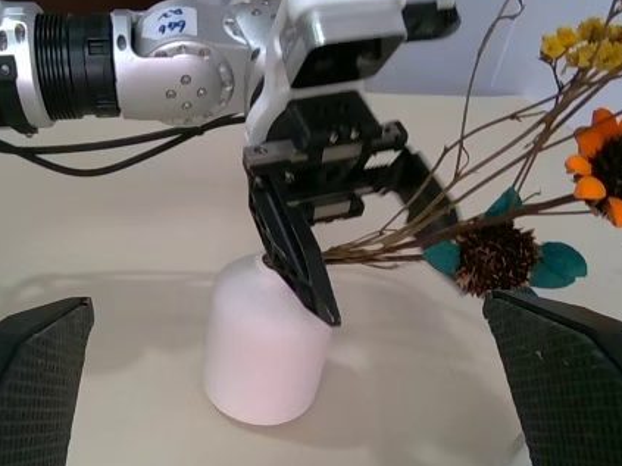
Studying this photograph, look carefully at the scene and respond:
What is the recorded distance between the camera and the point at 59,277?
415mm

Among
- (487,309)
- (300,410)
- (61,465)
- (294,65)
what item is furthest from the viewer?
(300,410)

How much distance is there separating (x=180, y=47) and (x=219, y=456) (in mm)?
224

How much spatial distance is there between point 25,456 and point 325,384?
1.078 ft

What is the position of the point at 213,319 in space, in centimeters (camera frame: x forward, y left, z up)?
(32.3, 5.5, -4.9)

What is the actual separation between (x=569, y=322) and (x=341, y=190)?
0.715 ft

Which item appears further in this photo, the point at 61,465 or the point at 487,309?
the point at 487,309

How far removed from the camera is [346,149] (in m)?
0.27

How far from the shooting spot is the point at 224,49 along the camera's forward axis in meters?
0.29

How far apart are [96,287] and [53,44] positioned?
7.62 inches

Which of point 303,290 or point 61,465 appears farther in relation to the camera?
point 303,290

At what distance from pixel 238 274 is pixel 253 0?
0.469ft

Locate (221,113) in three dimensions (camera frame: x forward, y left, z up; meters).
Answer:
(0.315, 0.049, 0.065)

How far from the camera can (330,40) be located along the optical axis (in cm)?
21.9

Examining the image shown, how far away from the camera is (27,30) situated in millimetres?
275

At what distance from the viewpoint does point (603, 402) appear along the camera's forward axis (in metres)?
0.07

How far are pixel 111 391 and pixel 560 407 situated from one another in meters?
0.31

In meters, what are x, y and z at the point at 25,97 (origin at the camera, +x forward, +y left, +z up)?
(0.279, 0.144, 0.069)

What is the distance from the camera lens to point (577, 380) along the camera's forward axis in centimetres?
8.0

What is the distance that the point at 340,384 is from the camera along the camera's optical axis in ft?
1.27

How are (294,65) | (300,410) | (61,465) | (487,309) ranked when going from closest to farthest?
(61,465) < (487,309) < (294,65) < (300,410)

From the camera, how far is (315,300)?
0.26m

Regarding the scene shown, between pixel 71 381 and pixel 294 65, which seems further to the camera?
pixel 294 65
